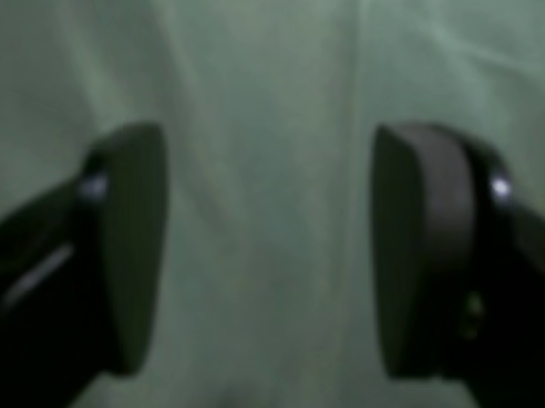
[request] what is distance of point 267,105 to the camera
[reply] 19.9 centimetres
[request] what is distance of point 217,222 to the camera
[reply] 19.1 centimetres
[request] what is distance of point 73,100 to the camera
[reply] 18.9 centimetres
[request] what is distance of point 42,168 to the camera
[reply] 18.4 centimetres
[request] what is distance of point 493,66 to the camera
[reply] 21.9 centimetres
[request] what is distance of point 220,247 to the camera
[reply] 19.0 centimetres
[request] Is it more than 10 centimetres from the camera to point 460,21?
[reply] Yes
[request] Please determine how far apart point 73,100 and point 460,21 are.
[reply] 13.8 centimetres
